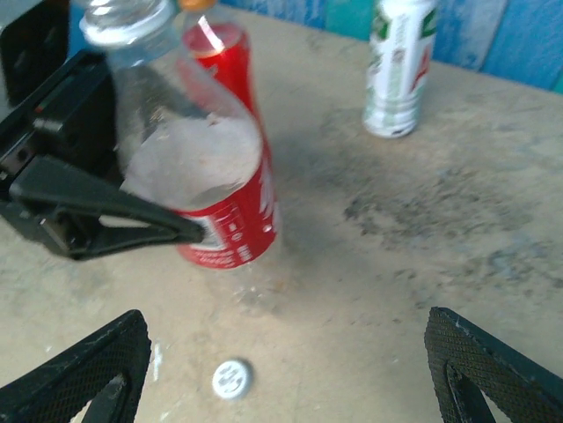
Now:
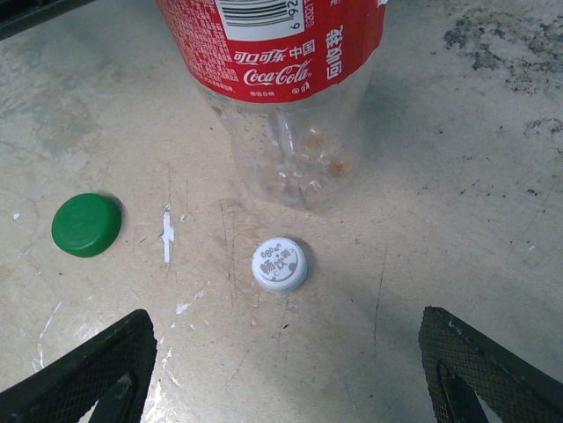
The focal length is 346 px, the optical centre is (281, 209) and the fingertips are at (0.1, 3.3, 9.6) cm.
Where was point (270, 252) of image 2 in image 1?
[224, 371]
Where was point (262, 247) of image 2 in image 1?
[220, 367]
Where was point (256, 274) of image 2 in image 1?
[215, 387]
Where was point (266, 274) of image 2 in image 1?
[222, 387]
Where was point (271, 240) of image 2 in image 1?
[226, 362]
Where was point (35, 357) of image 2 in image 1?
out of view
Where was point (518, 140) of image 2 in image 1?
[388, 284]
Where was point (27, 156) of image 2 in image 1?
[60, 302]
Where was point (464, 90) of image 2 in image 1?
[356, 250]
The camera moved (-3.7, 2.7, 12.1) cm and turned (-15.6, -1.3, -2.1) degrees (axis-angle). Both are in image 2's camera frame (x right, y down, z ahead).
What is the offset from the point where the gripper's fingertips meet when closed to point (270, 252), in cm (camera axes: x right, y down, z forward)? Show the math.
Match in image 1: (224, 371)
Lens distortion: small
Corrected for the turn = (224, 371) rotated by (15.6, 1.3, 2.1) degrees = (233, 265)
Disparity in x = 233 - 270 = -37 px
Pixels from centre = 233 - 281 = -48 px
Depth = (focal length × move right - pixels from centre × move ahead) / disparity = (346 × (-3.7) - (-48) × 12.1) / (-37) = (-1280.2 - (-580.8)) / (-37) = -699.4 / (-37) = 18.9 cm
Right of the camera = (x - centre x) × depth / focal length = (270 - 281) × 18.9 / 346 = -0.6 cm
Down from the camera = (y - centre y) × depth / focal length = (252 - 209) × 18.9 / 346 = 2.3 cm
From the fingertips = (right, down, depth) - fingertips = (-0.6, 2.3, 18.9) - (0.1, 3.3, 9.6) = (-0.7, -1.0, 9.3) cm
Between the fingers? no
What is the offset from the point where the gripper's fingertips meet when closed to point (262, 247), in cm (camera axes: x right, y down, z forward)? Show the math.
Match in image 1: (220, 367)
Lens distortion: small
Corrected for the turn = (220, 367) rotated by (15.6, 1.3, 2.1) degrees = (229, 261)
Disparity in x = 229 - 262 = -33 px
Pixels from centre = 229 - 281 = -52 px
Depth = (focal length × move right - pixels from centre × move ahead) / disparity = (346 × (-3.7) - (-52) × 12.1) / (-33) = (-1280.2 - (-629.2)) / (-33) = -651 / (-33) = 19.7 cm
Right of the camera = (x - centre x) × depth / focal length = (262 - 281) × 19.7 / 346 = -1.1 cm
Down from the camera = (y - centre y) × depth / focal length = (247 - 209) × 19.7 / 346 = 2.2 cm
From the fingertips = (right, down, depth) - fingertips = (-1.1, 2.2, 19.7) - (0.1, 3.3, 9.6) = (-1.2, -1.1, 10.1) cm
Between the fingers? no
